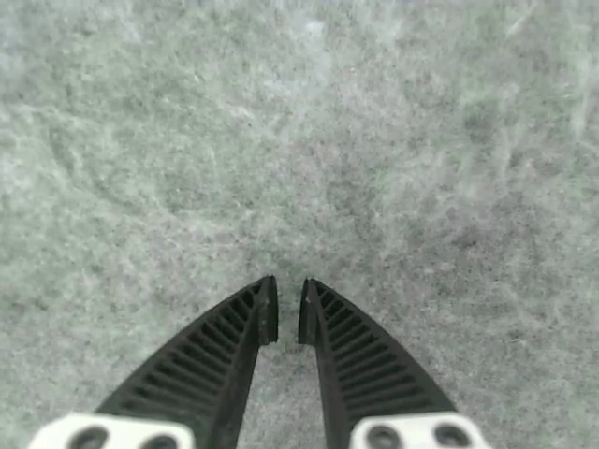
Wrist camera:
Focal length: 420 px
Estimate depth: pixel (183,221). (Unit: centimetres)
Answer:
I'd say 12.5cm.
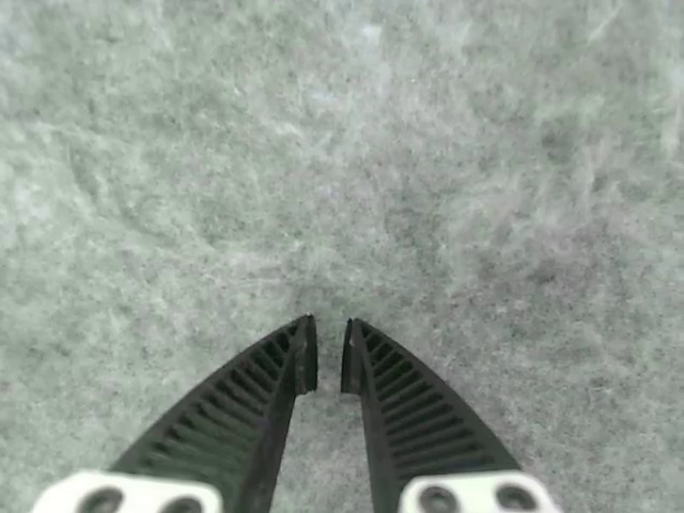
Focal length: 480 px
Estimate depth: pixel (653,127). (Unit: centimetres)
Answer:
I'd say 13.5cm.
